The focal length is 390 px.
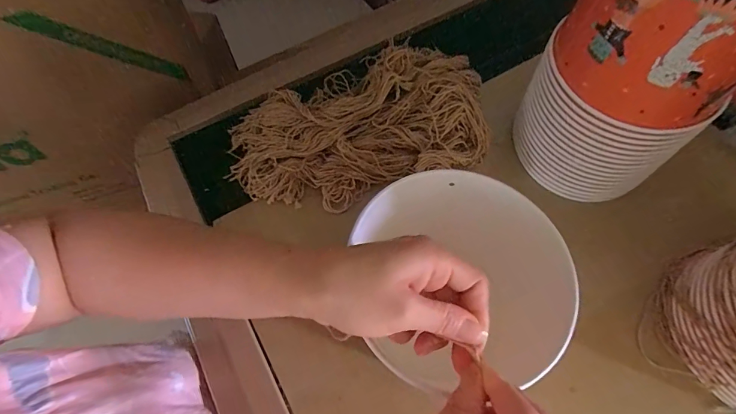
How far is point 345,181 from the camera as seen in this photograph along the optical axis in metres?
0.444

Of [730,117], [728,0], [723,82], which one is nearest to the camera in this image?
[728,0]

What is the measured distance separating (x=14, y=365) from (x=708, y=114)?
532mm

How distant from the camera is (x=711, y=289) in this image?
0.342 meters

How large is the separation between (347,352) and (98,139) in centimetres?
49.1

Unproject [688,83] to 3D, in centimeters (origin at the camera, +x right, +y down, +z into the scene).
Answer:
(24.2, -9.3, 29.2)

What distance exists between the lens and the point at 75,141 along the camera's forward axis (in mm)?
568

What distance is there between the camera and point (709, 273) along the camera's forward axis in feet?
1.164

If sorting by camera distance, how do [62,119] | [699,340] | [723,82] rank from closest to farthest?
[723,82]
[699,340]
[62,119]

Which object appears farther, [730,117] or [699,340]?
[730,117]

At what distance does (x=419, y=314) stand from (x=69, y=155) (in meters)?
0.622

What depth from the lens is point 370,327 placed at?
0.209m

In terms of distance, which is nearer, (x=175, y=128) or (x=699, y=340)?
(x=699, y=340)

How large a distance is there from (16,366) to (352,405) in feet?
0.822

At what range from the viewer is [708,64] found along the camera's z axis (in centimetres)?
27.8

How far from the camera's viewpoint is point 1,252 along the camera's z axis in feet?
0.791

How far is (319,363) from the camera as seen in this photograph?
37.6 centimetres

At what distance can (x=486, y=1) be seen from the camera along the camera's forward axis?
599 millimetres

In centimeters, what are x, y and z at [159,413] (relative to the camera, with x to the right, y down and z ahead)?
(-16.9, 16.7, 31.4)

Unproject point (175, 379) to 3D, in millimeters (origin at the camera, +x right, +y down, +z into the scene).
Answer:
(-170, 152, 342)

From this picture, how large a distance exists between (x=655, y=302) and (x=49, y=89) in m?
0.737

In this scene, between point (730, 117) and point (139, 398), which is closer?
point (139, 398)

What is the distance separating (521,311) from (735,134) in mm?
345
